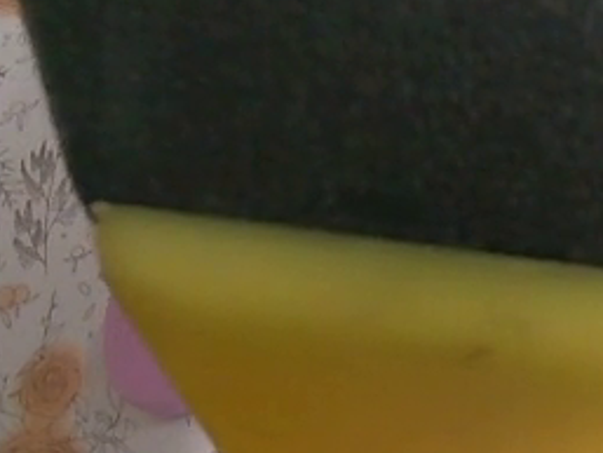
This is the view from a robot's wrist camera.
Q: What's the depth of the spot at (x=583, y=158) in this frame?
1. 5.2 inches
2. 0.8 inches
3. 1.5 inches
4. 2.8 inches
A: 3
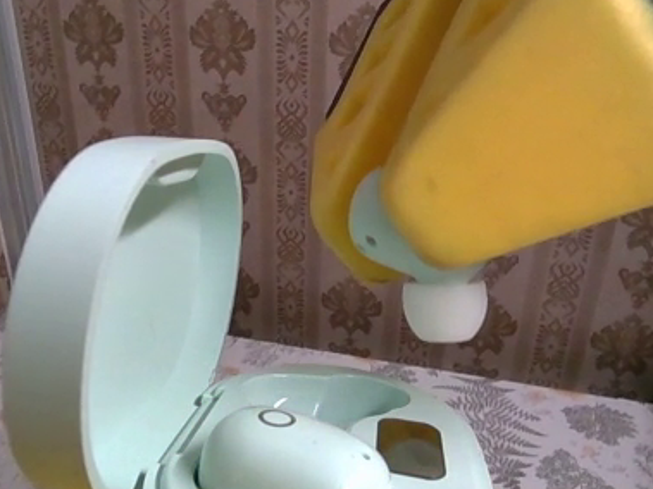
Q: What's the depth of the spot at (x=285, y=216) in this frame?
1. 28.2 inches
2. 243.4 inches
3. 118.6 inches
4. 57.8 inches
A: 1
